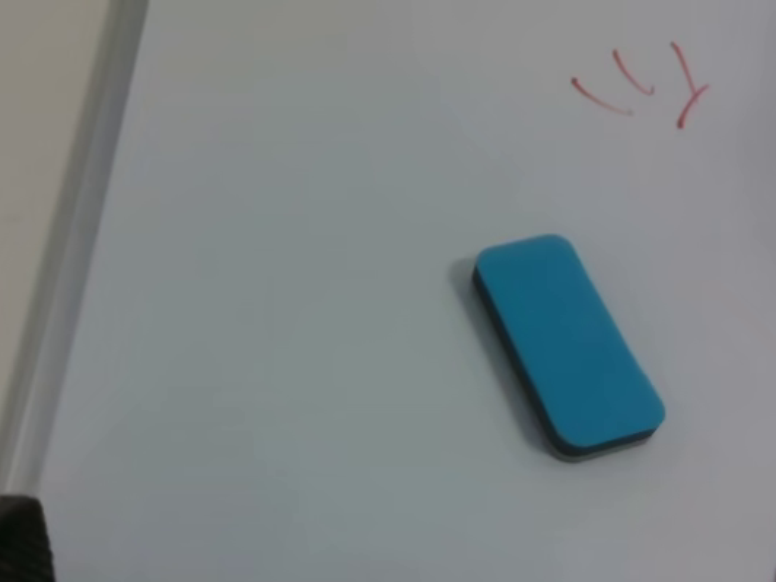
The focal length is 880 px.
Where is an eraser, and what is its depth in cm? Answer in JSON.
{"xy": [595, 401], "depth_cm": 37.9}
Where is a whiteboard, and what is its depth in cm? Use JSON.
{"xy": [296, 452], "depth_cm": 38.1}
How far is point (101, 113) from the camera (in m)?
0.506
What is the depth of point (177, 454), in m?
0.378
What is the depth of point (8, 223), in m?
0.454
